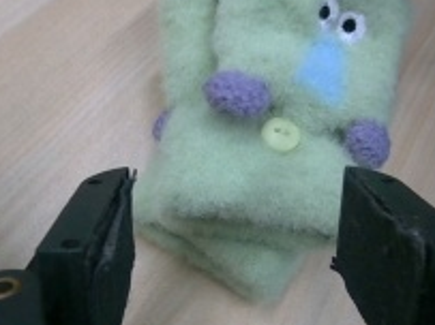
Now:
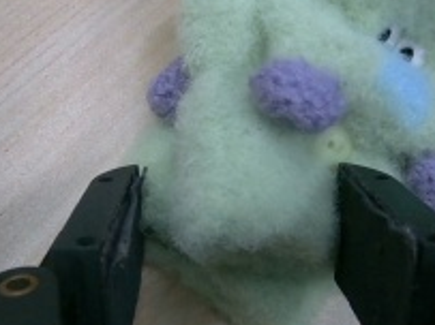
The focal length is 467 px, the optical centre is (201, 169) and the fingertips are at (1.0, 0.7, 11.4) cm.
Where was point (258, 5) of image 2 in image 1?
[209, 44]
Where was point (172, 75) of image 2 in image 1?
[168, 114]
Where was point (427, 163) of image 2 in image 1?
[354, 129]
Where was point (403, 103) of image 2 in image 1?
[320, 91]
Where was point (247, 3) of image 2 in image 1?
[197, 57]
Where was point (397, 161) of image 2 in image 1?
[336, 136]
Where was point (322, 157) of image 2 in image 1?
[270, 140]
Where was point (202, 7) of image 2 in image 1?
[171, 67]
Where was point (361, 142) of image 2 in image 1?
[305, 125]
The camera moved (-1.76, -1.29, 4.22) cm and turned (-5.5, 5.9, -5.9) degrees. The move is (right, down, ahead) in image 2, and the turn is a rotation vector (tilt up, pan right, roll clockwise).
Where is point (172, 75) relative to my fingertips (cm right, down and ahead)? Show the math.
Same point in image 1: (168, 114)
Lens distortion: small
Without the rotation = (168, 114) rotated by (5.5, -5.9, 5.9) degrees = (127, 61)
Shift in x = 127 − 172 = -45 px
Pixels from centre = 127 − 201 = -74 px
Depth = (focal length × move right − pixels from centre × move ahead) / shift = (467 × (-1.76) − (-74) × 4.22) / (-45) = (-821.92 − (-312.28)) / (-45) = -509.64 / (-45) = 11.3 cm
Right of the camera = (x − centre x) × depth / focal length = (172 − 201) × 11.3 / 467 = -0.7 cm
Down from the camera = (y − centre y) × depth / focal length = (75 − 169) × 11.3 / 467 = -2.3 cm
From the fingertips = (right, down, depth) − fingertips = (-0.7, -2.3, 11.3) − (1.0, 0.7, 11.4) = (-1.7, -3.0, -0.1) cm
Would the fingertips close on that exact spot? no
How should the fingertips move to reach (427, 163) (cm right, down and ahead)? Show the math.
Same point in image 1: (354, 129)
Lens distortion: small
Without the rotation = (354, 129) rotated by (5.5, -5.9, 5.9) degrees = (309, 98)
Shift in x = 309 − 427 = -118 px
Pixels from centre = 309 − 201 = 108 px
Depth = (focal length × move right − pixels from centre × move ahead) / shift = (467 × (-1.76) − 108 × 4.22) / (-118) = (-821.92 − 455.76) / (-118) = -1277.68 / (-118) = 10.8 cm
Right of the camera = (x − centre x) × depth / focal length = (427 − 201) × 10.8 / 467 = 5.2 cm
Down from the camera = (y − centre y) × depth / focal length = (163 − 169) × 10.8 / 467 = -0.1 cm
From the fingertips = (right, down, depth) − fingertips = (5.2, -0.1, 10.8) − (1.0, 0.7, 11.4) = (4.2, -0.8, -0.6) cm
Would the fingertips close on that exact spot? maybe
